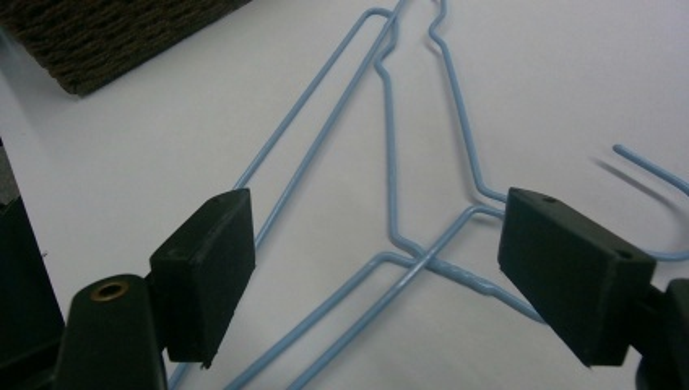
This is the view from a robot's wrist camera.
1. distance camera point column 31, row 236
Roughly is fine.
22 centimetres
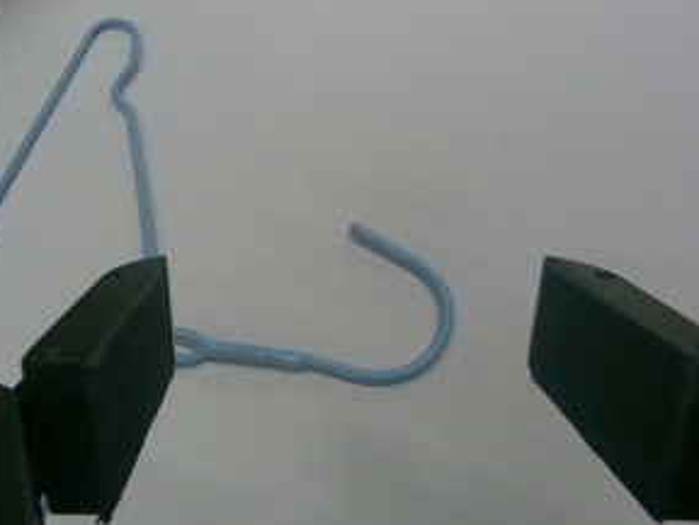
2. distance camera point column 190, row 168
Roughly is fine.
23 centimetres
